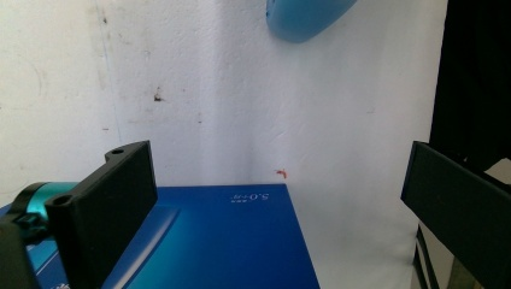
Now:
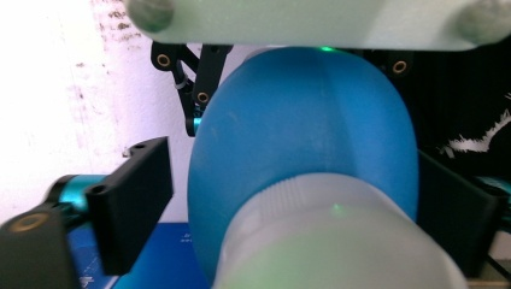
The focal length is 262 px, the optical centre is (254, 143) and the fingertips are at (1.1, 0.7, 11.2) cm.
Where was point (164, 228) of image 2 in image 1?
[201, 190]
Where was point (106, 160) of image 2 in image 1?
[134, 106]
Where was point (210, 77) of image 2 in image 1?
out of view
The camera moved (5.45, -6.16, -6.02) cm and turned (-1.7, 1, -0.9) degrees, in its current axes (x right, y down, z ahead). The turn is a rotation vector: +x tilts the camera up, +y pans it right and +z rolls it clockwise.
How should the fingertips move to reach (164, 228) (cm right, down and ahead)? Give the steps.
Match in image 1: (201, 190)
Lens distortion: small
Corrected for the turn = (201, 190) rotated by (1.7, -1, 0.9) degrees = (196, 181)
Disparity in y = 181 - 228 = -47 px
Pixels from centre = 181 - 143 = 38 px
Depth = (focal length * move down - pixels from centre * move ahead) / disparity = (262 * (-6.16) - 38 * (-6.02)) / (-47) = (-1613.92 - (-228.76)) / (-47) = -1385.16 / (-47) = 29.5 cm
Right of the camera = (x - centre x) * depth / focal length = (164 - 254) * 29.5 / 262 = -10.1 cm
Down from the camera = (y - centre y) * depth / focal length = (228 - 143) * 29.5 / 262 = 9.6 cm
Offset = (right, down, depth) - fingertips = (-10.1, 9.6, 29.5) - (1.1, 0.7, 11.2) = (-11.2, 8.9, 18.3) cm
Between the fingers? no
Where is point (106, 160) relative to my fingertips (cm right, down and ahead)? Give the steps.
Match in image 1: (134, 106)
Lens distortion: small
Corrected for the turn = (134, 106) rotated by (1.7, -1, 0.9) degrees = (128, 96)
Disparity in y = 96 - 160 = -64 px
Pixels from centre = 96 - 143 = -47 px
Depth = (focal length * move down - pixels from centre * move ahead) / disparity = (262 * (-6.16) - (-47) * (-6.02)) / (-64) = (-1613.92 - 282.94) / (-64) = -1896.86 / (-64) = 29.6 cm
Right of the camera = (x - centre x) * depth / focal length = (106 - 254) * 29.6 / 262 = -16.7 cm
Down from the camera = (y - centre y) * depth / focal length = (160 - 143) * 29.6 / 262 = 1.9 cm
Offset = (right, down, depth) - fingertips = (-16.7, 1.9, 29.6) - (1.1, 0.7, 11.2) = (-17.8, 1.2, 18.4) cm
Between the fingers? no
